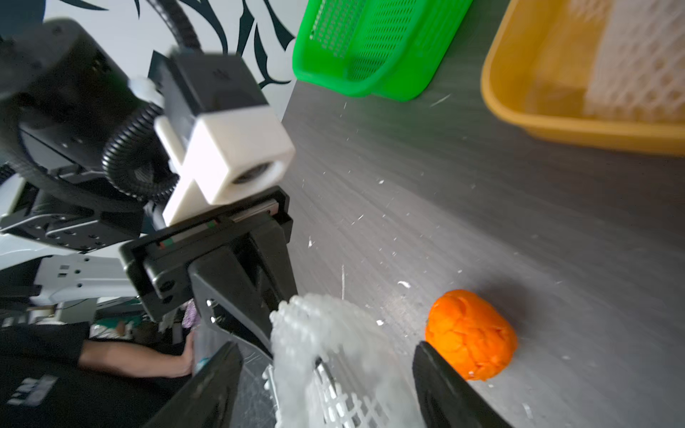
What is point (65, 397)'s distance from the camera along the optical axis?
2.234ft

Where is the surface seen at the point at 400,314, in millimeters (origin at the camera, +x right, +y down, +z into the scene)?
(86, 111, 289)

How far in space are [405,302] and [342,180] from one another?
0.697 feet

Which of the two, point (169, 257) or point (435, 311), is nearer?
point (169, 257)

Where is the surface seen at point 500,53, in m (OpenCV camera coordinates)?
(0.140, -0.124, 0.195)

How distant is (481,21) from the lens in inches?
10.59

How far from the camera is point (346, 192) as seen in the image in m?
0.40

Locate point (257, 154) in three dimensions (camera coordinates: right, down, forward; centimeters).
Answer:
(-2.6, -2.1, 8.8)

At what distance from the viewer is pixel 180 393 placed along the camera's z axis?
2.66 inches

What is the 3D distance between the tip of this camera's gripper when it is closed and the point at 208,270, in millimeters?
79

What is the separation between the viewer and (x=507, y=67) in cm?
20.5

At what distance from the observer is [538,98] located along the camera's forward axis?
0.700 feet

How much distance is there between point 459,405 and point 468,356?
14.1 centimetres

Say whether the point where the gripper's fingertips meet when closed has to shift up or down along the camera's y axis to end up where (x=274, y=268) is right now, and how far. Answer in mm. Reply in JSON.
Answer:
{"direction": "up", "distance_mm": 20}

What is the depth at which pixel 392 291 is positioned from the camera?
30.3cm

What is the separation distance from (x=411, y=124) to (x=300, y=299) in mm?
284

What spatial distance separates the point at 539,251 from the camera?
0.20 meters

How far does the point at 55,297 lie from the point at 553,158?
598 millimetres

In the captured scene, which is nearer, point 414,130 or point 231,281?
point 231,281

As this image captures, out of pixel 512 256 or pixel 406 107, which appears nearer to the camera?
pixel 512 256

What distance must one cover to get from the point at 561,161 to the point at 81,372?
3.843 ft

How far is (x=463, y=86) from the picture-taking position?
0.27 metres

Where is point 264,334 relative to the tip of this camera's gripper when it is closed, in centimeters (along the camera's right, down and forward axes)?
(-3.5, 0.7, 3.0)

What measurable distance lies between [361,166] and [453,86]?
15.6 centimetres

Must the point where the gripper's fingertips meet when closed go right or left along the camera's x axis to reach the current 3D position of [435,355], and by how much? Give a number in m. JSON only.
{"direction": "right", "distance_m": 0.036}

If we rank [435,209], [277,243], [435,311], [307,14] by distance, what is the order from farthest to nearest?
[307,14]
[435,209]
[435,311]
[277,243]

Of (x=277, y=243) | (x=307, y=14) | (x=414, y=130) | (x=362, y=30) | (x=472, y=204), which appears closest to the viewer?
(x=277, y=243)
